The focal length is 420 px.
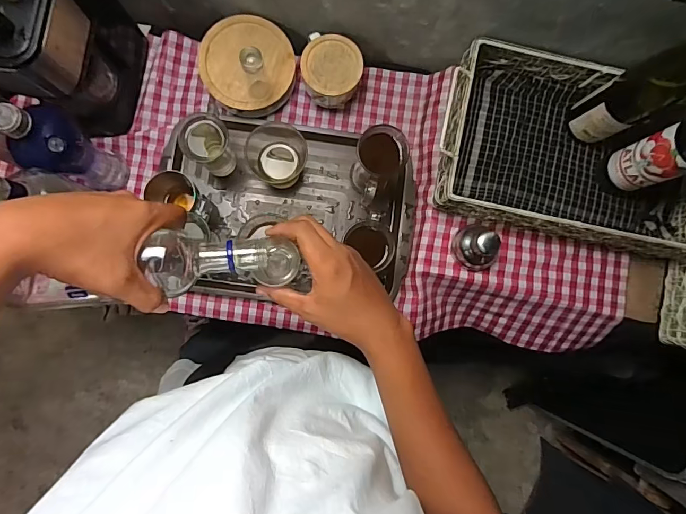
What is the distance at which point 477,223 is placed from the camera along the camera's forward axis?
686 millimetres

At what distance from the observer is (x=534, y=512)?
4.236 ft

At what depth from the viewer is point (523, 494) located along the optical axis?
1354 millimetres

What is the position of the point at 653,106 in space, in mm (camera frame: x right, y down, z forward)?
(429, -209, 589)

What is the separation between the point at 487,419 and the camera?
4.592 feet

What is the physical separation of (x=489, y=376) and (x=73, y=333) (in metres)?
1.352

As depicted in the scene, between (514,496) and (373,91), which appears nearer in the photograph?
(373,91)

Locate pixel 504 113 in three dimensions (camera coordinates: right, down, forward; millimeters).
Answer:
(267, -238, 697)

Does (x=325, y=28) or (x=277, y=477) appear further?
(x=325, y=28)

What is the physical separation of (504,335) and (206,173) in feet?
1.960

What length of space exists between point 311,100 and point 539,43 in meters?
0.363

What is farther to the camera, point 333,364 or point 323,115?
point 323,115

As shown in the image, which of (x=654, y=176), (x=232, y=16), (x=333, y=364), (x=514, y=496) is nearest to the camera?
(x=333, y=364)

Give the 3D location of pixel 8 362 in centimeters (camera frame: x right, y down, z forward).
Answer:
(-104.9, 32.9, 127.7)

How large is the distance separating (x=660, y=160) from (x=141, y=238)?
659mm

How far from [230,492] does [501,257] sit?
558mm

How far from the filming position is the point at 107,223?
29.9 centimetres

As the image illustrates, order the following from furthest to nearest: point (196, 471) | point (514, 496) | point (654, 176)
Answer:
point (514, 496)
point (654, 176)
point (196, 471)

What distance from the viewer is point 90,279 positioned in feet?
0.933

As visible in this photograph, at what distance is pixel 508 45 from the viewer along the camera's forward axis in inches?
24.95

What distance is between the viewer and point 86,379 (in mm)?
1307

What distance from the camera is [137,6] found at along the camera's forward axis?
2.563 feet

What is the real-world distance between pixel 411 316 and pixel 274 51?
49.1 cm
